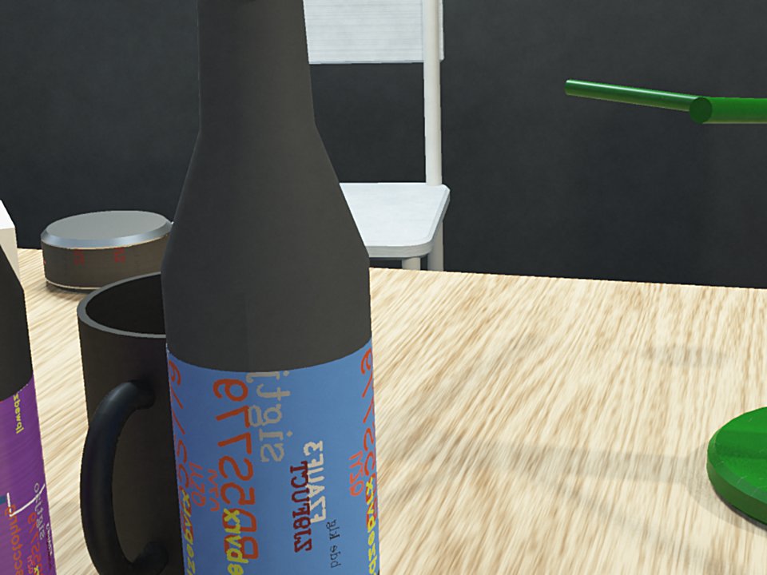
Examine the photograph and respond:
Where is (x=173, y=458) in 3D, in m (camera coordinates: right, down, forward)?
(-0.069, 0.056, 0.437)

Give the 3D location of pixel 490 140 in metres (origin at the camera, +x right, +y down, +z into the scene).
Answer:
(0.247, -0.341, 3.063)

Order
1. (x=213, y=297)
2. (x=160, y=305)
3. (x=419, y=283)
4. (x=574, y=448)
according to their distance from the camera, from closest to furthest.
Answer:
(x=213, y=297), (x=160, y=305), (x=574, y=448), (x=419, y=283)

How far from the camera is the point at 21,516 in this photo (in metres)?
0.356

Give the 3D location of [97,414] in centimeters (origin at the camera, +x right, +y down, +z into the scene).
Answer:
(-8.9, 3.9, 41.1)

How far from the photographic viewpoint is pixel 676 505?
1.735 ft

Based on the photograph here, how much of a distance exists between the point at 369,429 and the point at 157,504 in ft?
0.316

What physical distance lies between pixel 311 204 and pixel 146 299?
0.508 ft

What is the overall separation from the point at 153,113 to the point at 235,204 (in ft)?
9.410

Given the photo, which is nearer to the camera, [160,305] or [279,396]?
[279,396]

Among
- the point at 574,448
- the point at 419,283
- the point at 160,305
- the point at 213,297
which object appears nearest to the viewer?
the point at 213,297

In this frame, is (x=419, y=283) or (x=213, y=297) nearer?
(x=213, y=297)

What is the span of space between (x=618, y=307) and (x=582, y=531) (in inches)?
11.18

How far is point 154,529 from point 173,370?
93 millimetres

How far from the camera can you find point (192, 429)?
14.69 inches

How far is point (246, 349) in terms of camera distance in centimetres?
35.8

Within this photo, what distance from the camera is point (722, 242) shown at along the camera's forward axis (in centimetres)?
306.2

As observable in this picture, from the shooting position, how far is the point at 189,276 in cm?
35.9

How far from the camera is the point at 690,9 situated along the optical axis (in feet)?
9.581

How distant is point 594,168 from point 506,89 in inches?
10.69

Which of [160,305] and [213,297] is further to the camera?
[160,305]

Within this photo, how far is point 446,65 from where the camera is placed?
9.931 ft

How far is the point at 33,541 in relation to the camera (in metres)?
0.362
